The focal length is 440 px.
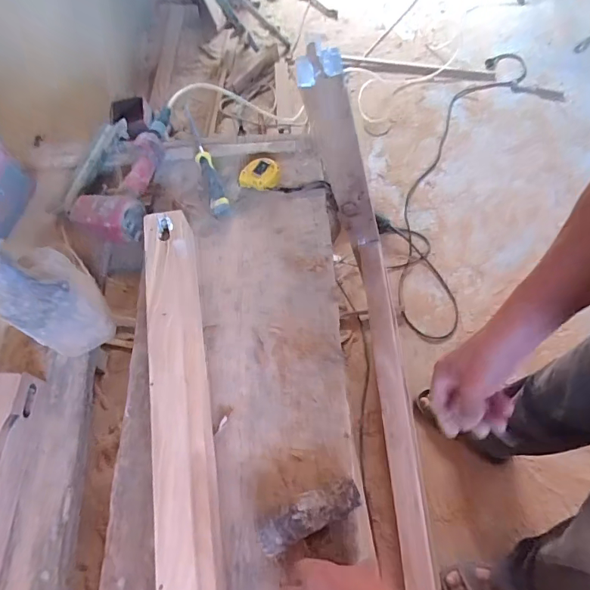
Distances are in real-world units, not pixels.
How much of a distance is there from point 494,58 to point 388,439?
1683mm

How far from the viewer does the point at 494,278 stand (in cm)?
145.1

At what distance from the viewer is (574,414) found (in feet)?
2.51

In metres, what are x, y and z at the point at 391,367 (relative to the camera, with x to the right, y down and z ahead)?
(0.174, 0.130, 0.792)

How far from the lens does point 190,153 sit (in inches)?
31.18

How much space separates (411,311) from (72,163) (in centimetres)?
103.8

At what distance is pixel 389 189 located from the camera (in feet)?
5.22

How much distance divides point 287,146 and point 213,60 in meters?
1.36

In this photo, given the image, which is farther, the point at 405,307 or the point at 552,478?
the point at 405,307

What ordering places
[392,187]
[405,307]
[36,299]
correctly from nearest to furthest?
[36,299], [405,307], [392,187]

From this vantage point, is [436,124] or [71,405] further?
[436,124]

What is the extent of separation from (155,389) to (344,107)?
17.19 inches

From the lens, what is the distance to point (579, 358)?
69.7 centimetres

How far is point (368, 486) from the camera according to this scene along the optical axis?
1210 mm

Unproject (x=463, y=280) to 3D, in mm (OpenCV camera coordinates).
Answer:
(561, -49, 1461)

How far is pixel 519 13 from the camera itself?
5.901 ft

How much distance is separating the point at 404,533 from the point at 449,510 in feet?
1.95

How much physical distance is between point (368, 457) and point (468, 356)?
0.86 m

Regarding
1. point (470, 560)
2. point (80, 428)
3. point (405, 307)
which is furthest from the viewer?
point (405, 307)

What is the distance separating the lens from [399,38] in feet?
5.74

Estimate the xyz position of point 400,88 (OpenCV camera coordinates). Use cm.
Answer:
(40.8, -80.0, 169.7)

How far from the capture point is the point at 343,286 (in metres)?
1.47

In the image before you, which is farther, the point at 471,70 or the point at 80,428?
the point at 471,70
